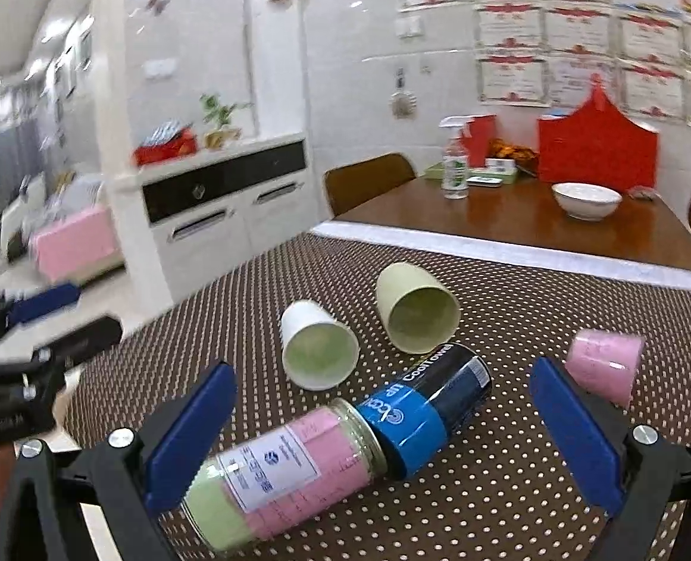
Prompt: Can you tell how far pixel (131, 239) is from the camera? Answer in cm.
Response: 130.5

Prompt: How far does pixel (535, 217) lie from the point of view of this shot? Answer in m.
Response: 0.717

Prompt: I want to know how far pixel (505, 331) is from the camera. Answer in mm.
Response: 392

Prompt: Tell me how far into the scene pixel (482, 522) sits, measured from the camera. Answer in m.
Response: 0.201

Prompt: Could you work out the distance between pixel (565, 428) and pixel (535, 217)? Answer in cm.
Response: 74.9

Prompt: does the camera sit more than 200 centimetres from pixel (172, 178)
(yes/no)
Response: no

